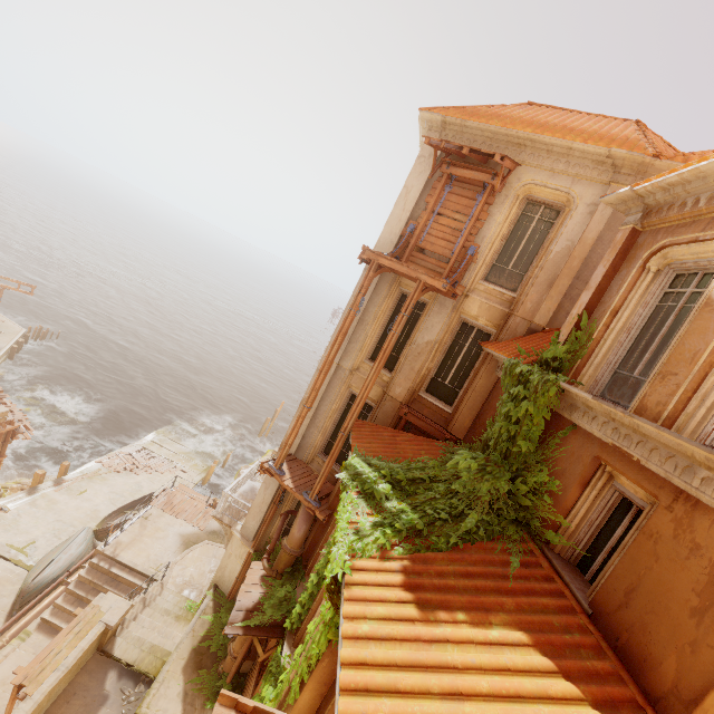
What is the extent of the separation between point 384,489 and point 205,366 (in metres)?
57.7

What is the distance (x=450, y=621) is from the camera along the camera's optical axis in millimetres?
4512

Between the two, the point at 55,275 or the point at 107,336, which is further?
the point at 55,275

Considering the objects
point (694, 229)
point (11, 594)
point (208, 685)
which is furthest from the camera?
point (11, 594)

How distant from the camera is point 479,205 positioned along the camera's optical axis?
10.3m

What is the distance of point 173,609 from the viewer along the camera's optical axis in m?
13.9

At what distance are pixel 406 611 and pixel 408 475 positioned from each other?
329 centimetres

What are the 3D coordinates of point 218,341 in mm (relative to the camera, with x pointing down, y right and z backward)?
(-3119, -28766, -73938)

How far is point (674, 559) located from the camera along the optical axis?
13.4 feet

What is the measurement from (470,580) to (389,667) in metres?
1.78

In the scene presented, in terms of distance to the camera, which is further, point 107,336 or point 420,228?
point 107,336

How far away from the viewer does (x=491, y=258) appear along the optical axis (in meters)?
10.6

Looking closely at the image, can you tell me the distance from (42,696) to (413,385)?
12.0 meters

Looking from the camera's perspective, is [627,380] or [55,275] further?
[55,275]

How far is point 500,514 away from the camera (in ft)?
21.4

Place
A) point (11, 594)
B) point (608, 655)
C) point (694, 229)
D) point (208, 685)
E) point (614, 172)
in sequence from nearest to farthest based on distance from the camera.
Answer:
point (608, 655), point (694, 229), point (614, 172), point (208, 685), point (11, 594)

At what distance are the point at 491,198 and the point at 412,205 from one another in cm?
239

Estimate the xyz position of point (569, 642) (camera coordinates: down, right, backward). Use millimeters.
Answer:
(3437, 2563, -4305)

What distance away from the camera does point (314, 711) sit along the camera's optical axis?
5578mm

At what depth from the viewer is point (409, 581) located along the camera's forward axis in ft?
16.7

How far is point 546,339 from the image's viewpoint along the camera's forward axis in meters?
8.90

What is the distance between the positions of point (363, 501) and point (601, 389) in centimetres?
499

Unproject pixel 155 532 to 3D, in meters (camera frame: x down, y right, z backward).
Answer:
(8.71, -9.99, -17.70)
